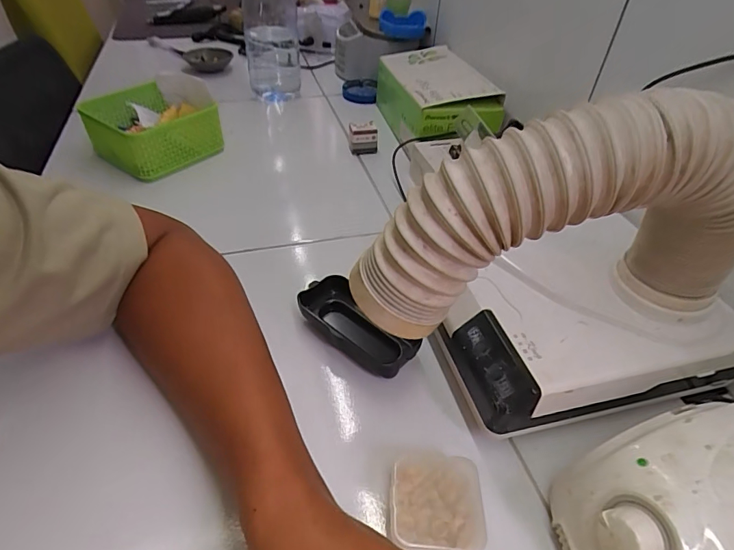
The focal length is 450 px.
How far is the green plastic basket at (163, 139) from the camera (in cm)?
58.1
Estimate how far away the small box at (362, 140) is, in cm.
62.1
